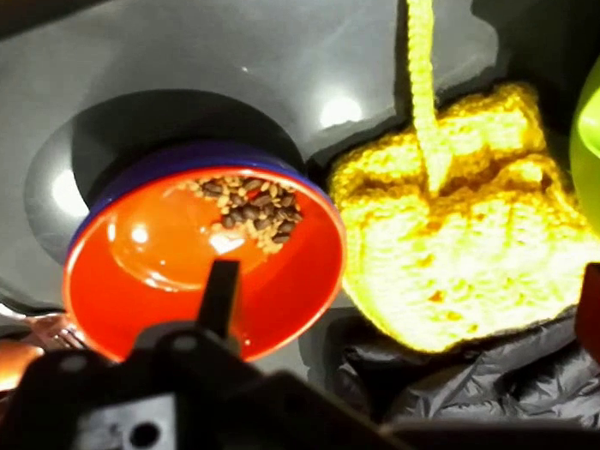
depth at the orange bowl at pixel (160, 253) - 13.6 inches
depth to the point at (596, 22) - 12.5 inches
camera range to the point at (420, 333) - 15.7 inches
